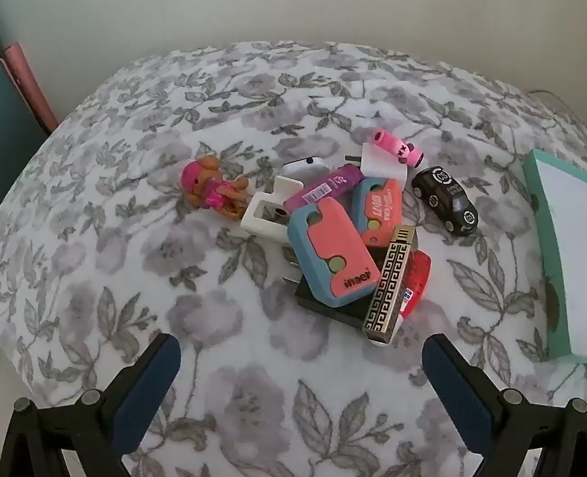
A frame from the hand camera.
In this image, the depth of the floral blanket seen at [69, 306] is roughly 22.3 cm.
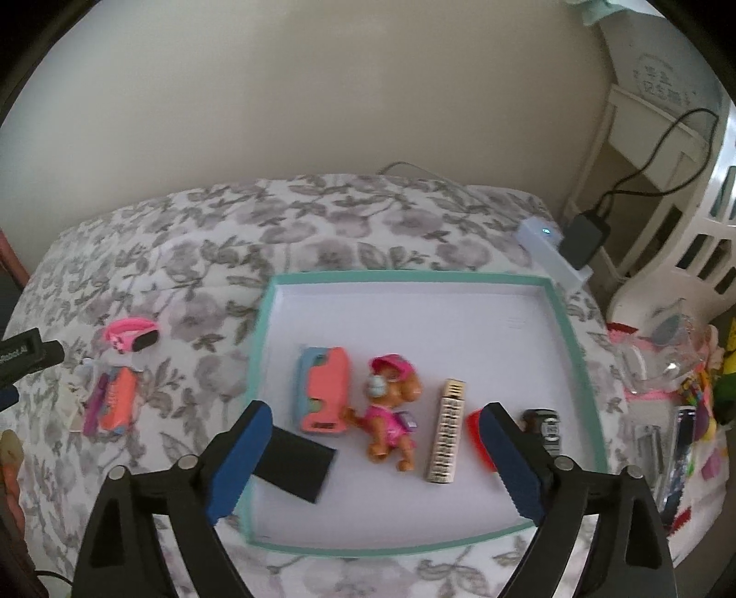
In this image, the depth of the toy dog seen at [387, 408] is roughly 18.9 cm.
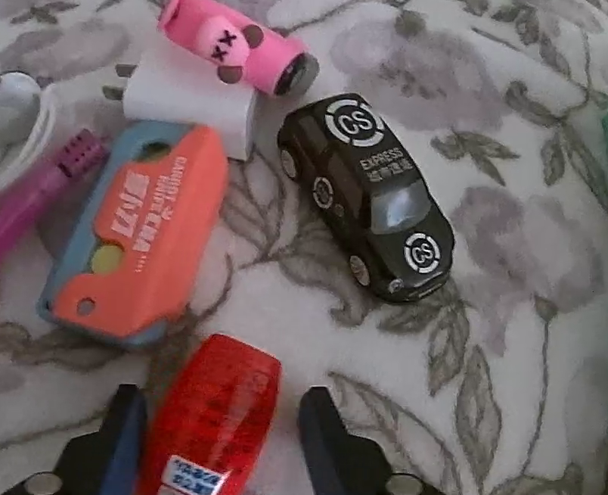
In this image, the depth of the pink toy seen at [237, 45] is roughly 12.1 cm.
